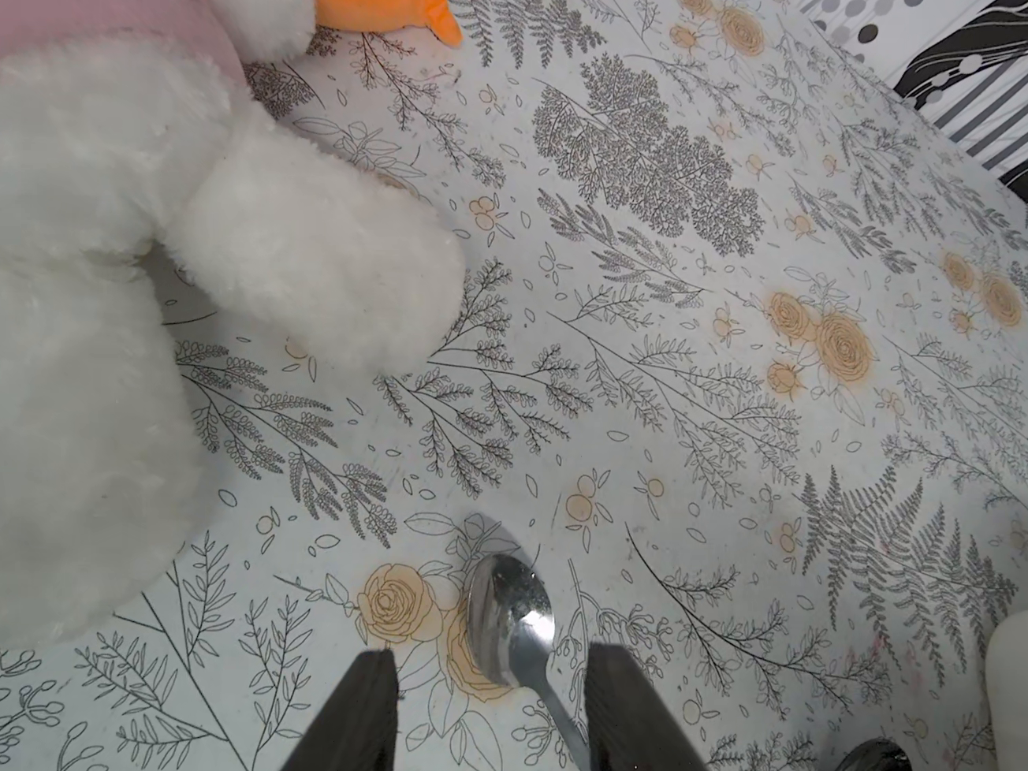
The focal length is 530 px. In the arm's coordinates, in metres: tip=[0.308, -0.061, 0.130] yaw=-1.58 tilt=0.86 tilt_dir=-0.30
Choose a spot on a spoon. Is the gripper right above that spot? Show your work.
Spoon: pixel (509, 599)
Going straight down, the gripper lands at: (384, 615)
Error right in the picture ≈ 0.044 m
Error up in the picture ≈ 0.005 m
Picture right, in the arm's axes = (cos(yaw), sin(yaw)) = (cos(-1.58), sin(-1.58)) = (-0.009, -1.000)
Picture up, in the arm's axes = (-sin(yaw), cos(yaw)) = (1.000, -0.009)
Move = error right · picture right + error up · picture up = 0.044 · (-0.009, -1.000) + 0.005 · (1.000, -0.009) = (0.005, -0.044) m
New position = tip + move = (0.308, -0.061) + (0.005, -0.044) = (0.313, -0.105) m
Distance to move = √(0.005² + (-0.044)²) = 0.044 m
Lined up (within 0.02 m)? 0.044 ≥ 0.02, so no
